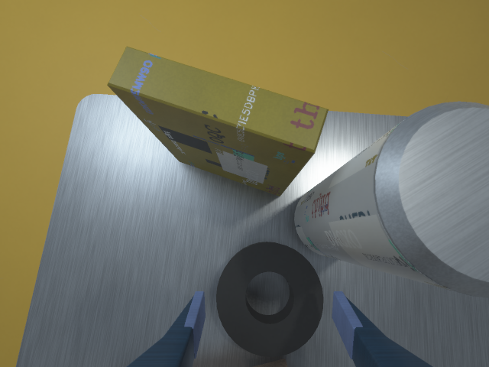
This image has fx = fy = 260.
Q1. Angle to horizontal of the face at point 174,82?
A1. 0°

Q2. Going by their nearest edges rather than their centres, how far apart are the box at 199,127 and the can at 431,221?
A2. 0.014 m

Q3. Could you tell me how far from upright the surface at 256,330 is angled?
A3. 90°

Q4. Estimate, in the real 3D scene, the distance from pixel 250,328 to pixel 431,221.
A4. 0.138 m

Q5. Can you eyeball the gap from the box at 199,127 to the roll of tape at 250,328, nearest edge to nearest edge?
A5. 0.035 m

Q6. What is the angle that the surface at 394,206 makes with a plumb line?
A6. 45°

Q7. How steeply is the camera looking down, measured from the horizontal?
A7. 79°

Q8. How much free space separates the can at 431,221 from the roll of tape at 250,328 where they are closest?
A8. 0.008 m

